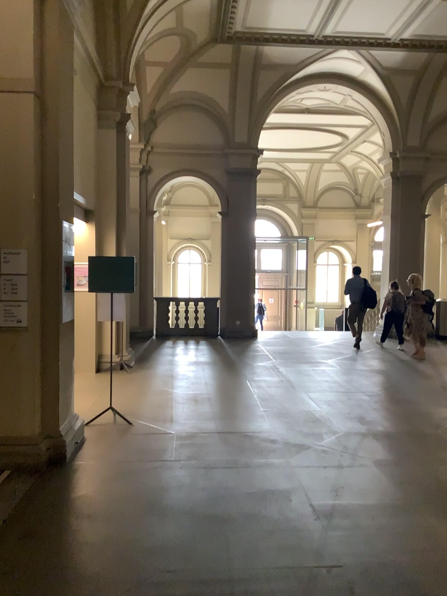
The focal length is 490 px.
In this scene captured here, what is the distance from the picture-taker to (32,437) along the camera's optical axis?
13.9ft

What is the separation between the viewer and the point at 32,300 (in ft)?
13.7

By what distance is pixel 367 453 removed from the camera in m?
4.44

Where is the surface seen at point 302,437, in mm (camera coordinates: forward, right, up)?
(4824, 781, -1426)

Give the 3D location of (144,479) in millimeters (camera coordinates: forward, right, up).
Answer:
(3871, -612, -1472)

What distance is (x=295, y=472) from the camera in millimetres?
4059

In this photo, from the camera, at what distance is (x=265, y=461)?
4.29 metres

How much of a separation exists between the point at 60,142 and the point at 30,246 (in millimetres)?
959

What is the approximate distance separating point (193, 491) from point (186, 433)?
124cm

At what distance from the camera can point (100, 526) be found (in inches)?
125

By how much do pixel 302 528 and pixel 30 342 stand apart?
102 inches

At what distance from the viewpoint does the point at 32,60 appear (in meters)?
4.09

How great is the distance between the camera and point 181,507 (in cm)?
343

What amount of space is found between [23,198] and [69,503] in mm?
2410

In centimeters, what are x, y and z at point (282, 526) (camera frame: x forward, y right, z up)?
(321, 38, -153)

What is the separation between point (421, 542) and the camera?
304cm
